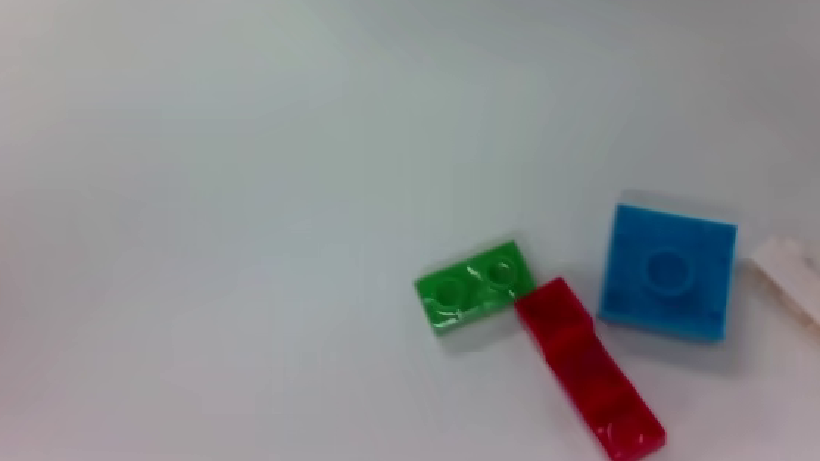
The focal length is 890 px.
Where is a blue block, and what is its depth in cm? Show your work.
Location: (667, 279)
Opposite edges: (660, 330), (680, 215)
Size in the image = √((680 − 660)² + (330 − 215)²) = 117 px
True size ≈ 3.2 cm
Depth = focal length × true size ÷ size in the image = 890 × 3.2 ÷ 117 = 24.3 cm
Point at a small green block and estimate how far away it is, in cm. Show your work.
Location: (485, 283)
Opposite edges: (424, 308), (526, 266)
Size in the image = √((526 − 424)² + (308 − 266)²) = 110 px
True size ≈ 3.1 cm
Depth = focal length × true size ÷ size in the image = 890 × 3.1 ÷ 110 = 25.1 cm
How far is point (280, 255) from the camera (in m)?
0.266
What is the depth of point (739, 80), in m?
0.267
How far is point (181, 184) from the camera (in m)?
0.279
